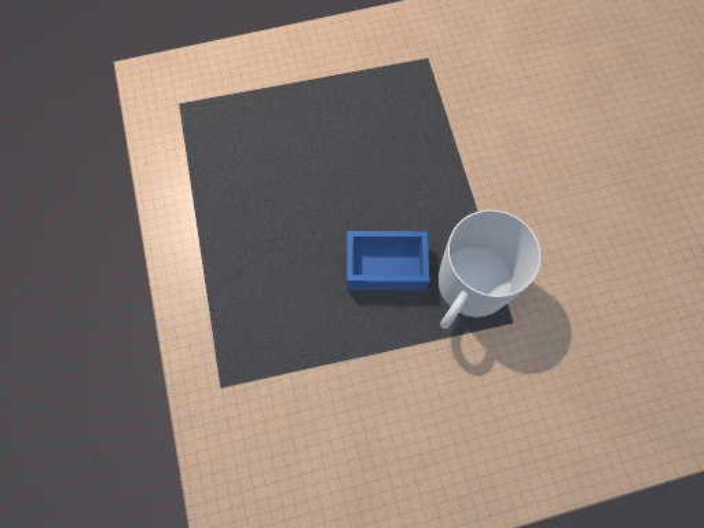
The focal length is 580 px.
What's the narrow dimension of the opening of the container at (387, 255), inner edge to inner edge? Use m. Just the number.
0.047
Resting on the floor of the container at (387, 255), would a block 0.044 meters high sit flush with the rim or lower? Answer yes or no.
no
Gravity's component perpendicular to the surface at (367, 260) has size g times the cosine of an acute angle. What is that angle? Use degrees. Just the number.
0
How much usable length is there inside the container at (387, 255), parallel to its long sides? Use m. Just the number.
0.079
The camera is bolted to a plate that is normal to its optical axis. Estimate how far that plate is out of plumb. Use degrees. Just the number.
71
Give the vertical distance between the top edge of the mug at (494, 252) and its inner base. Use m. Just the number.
0.093
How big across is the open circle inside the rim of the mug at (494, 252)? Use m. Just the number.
0.091
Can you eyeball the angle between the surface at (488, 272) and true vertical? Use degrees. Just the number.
90
